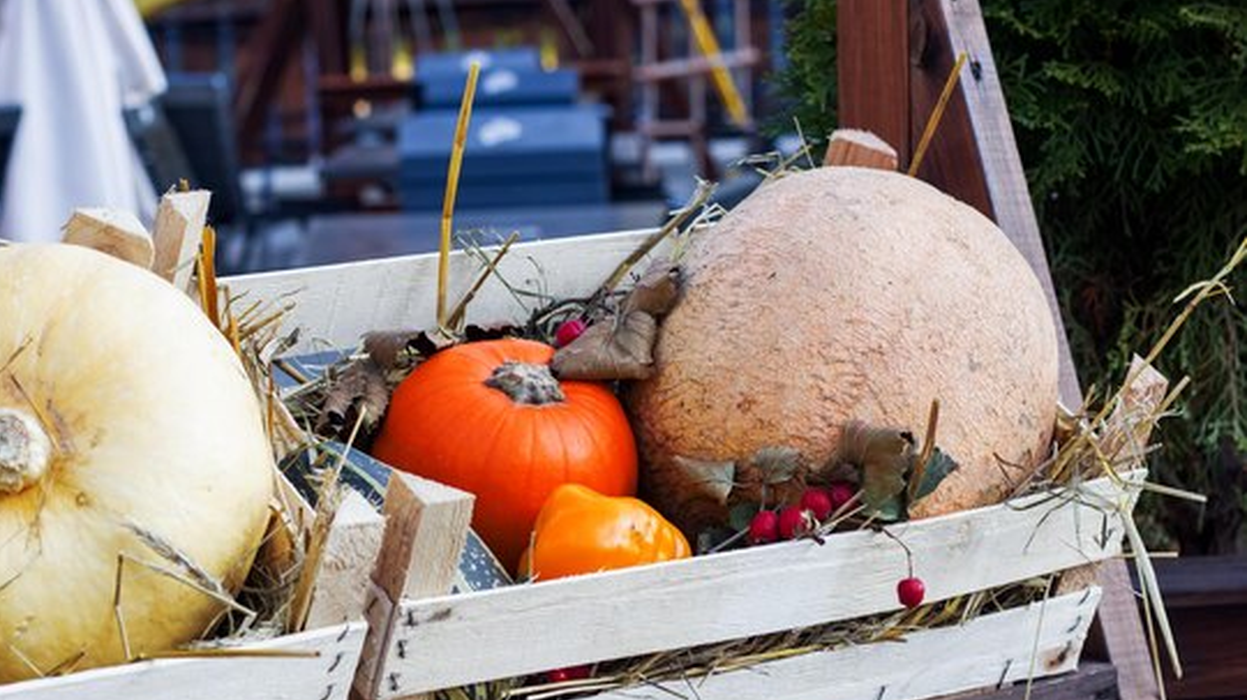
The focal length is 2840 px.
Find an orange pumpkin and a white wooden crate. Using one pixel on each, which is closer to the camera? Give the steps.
Orange pumpkin: pixel (506, 435), depth ≈ 189.8 cm
White wooden crate: pixel (654, 594), depth ≈ 172.2 cm
Comparison: 172.2 < 189.8
Closer to the camera: white wooden crate
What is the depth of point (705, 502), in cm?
190.6
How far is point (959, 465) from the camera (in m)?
1.851
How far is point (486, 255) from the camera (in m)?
2.066
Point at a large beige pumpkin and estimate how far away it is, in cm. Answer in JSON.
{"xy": [850, 336], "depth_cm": 187.4}
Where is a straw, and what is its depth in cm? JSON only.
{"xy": [451, 195], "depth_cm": 195.0}
